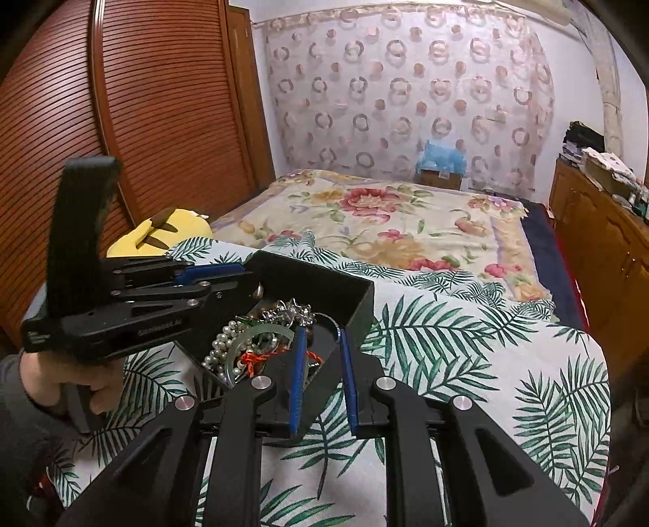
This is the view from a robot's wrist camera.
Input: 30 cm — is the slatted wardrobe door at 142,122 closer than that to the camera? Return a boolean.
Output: false
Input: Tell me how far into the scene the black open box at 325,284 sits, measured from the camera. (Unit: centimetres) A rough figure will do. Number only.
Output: 22
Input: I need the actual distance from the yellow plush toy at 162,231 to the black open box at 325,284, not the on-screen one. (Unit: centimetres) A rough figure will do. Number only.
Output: 64
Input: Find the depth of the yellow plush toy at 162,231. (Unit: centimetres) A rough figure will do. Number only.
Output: 63
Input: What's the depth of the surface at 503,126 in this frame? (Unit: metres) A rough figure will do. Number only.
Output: 1.22
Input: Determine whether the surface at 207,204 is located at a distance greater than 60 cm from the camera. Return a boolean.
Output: true
